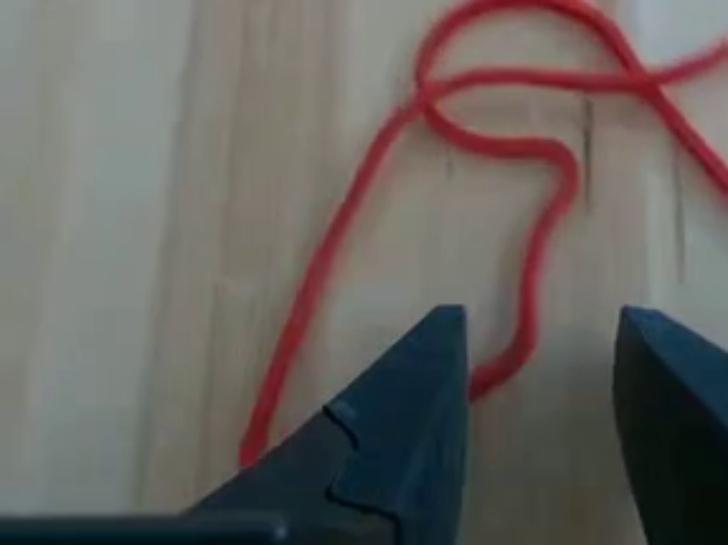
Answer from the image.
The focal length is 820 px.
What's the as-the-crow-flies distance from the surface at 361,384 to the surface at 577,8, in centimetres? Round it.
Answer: 7cm
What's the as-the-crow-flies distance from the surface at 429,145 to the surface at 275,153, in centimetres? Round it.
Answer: 2cm
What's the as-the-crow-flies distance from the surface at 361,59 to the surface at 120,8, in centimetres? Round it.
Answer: 4cm
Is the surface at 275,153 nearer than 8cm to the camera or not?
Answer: no
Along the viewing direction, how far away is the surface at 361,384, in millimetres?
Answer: 83mm
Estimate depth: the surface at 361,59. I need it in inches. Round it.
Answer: 5in
